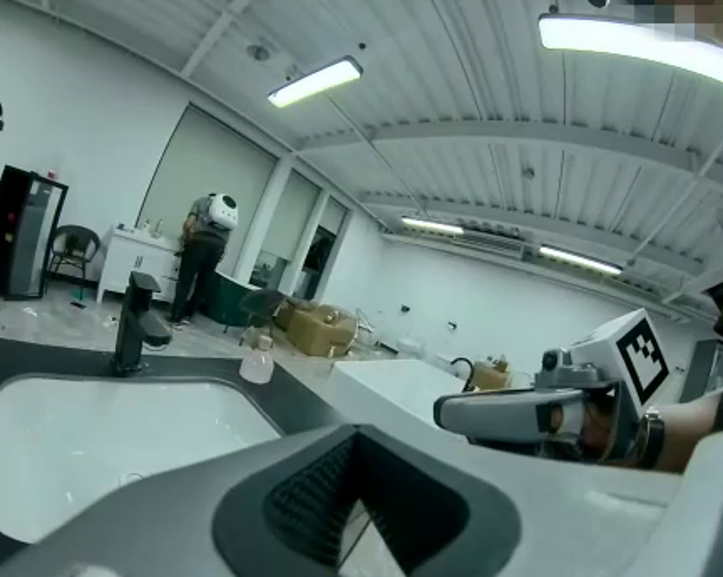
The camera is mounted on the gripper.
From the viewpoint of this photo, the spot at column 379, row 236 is 5.08 m away.
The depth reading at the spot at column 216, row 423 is 0.37 m.
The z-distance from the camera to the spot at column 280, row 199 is 3.81 m.
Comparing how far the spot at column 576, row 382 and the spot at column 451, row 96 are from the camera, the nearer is the spot at column 576, row 382.
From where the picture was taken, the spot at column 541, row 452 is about 0.16 m away.
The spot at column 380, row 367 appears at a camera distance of 1.79 m.
